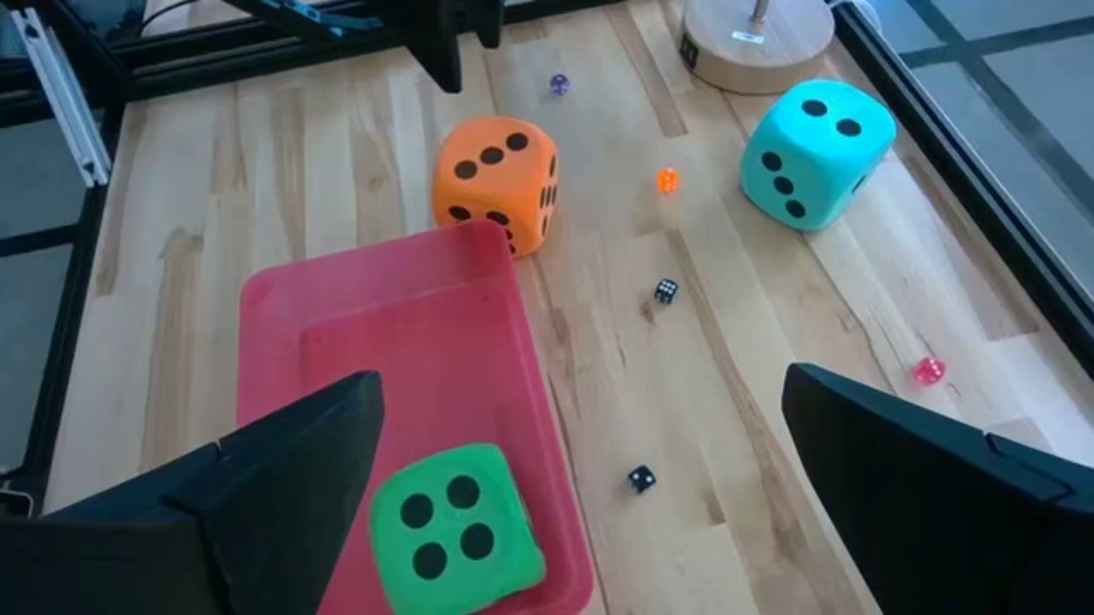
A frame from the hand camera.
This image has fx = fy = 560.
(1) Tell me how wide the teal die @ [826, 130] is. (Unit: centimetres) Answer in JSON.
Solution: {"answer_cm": 8}
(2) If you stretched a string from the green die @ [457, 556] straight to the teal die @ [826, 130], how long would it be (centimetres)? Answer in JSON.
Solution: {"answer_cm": 37}
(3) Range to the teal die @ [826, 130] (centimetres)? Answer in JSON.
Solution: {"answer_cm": 39}
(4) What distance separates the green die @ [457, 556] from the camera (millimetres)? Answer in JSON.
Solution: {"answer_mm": 278}
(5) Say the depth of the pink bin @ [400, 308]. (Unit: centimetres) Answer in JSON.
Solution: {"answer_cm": 44}
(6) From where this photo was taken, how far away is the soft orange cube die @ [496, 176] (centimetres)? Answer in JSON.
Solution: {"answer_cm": 39}
